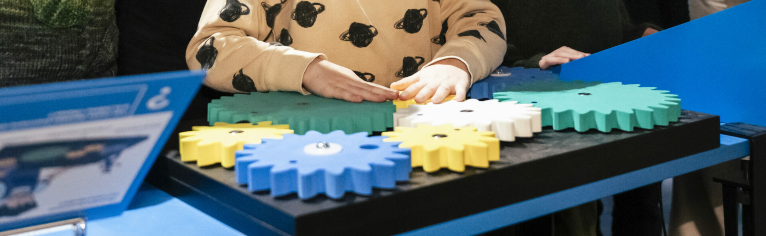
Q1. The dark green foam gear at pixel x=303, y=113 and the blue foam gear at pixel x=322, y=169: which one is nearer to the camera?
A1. blue foam gear

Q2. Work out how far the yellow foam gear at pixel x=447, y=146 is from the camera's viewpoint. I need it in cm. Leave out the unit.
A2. 79.2

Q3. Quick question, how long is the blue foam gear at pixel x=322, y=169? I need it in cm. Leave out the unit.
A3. 17.2

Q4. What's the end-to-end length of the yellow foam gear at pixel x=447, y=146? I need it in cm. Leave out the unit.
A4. 12.4

